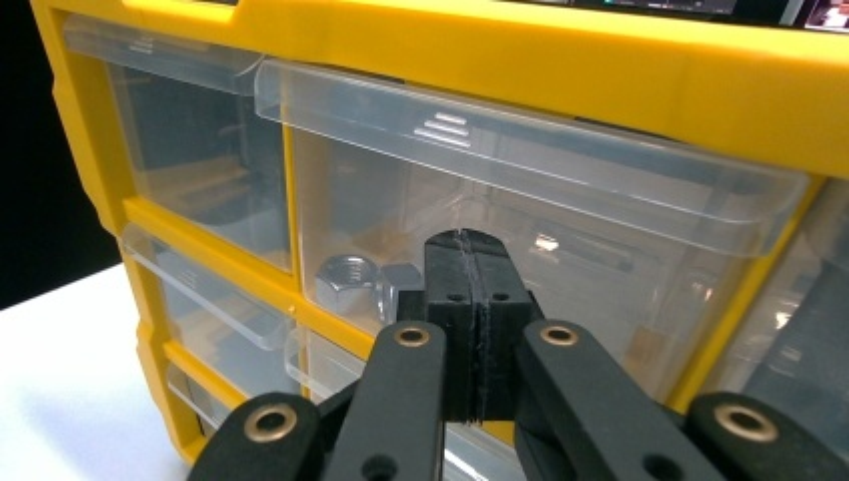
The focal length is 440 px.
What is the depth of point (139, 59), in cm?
14.7
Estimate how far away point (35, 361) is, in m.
0.384
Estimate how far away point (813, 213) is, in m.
0.070
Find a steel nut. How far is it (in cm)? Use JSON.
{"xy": [345, 277], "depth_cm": 14.6}
